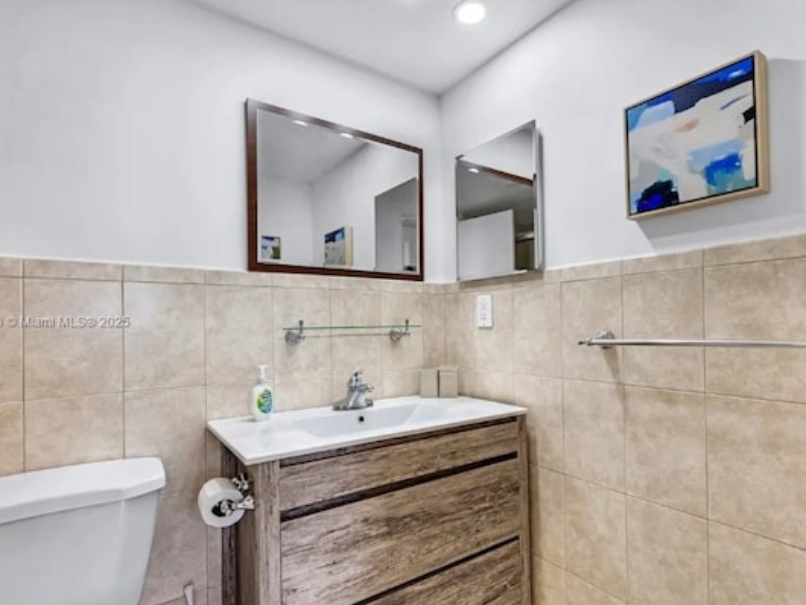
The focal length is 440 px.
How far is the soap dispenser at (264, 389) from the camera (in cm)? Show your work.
Edge pixels: (264, 364), (262, 420)
Actual span ≈ 18.8 cm
Apparent span = √((264 - 262)² + (420 - 364)²) = 56 px
Distance from the camera = focal length · actual span / apparent span = 440 · 18.8 / 56 = 147.7 cm
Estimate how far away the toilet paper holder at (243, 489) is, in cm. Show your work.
Edge pixels: (213, 506), (255, 506)
Actual span ≈ 11.1 cm
Apparent span = 255 - 213 = 42 px
Distance from the camera = focal length · actual span / apparent span = 440 · 11.1 / 42 = 116.3 cm
